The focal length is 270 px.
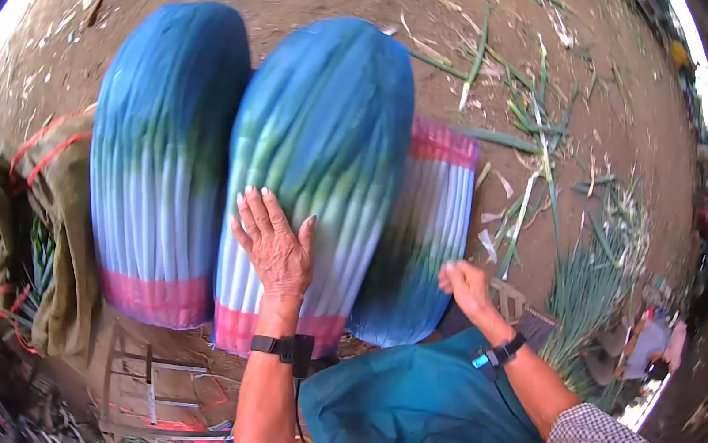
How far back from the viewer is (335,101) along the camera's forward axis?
14.31 inches

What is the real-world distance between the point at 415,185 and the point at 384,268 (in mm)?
227

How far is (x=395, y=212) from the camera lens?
0.69 m

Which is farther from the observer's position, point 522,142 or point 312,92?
point 522,142

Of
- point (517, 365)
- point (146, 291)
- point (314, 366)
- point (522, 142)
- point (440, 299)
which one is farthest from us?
point (522, 142)

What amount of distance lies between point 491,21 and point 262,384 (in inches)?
55.05

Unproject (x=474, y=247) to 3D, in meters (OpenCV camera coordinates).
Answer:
(0.482, 0.098, 1.011)

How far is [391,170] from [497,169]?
2.416 feet

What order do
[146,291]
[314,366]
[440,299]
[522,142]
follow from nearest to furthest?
[146,291] < [314,366] < [440,299] < [522,142]

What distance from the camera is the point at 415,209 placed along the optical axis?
2.247 feet

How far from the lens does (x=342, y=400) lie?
512 mm

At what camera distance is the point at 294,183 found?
391 mm

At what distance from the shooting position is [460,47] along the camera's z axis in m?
0.82

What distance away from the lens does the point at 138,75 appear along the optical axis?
0.29m

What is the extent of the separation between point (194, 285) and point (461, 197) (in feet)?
2.28

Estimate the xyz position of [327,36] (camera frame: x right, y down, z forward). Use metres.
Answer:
(-0.040, -0.294, 0.358)

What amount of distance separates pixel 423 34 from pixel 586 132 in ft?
3.72

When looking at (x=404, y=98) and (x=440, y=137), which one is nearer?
(x=404, y=98)

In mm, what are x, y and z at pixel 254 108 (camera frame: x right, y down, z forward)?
(-151, -174, 371)

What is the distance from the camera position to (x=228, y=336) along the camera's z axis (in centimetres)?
44.5

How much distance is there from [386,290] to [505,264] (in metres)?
0.68

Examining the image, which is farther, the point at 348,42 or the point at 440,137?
the point at 440,137

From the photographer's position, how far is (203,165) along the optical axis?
1.329ft
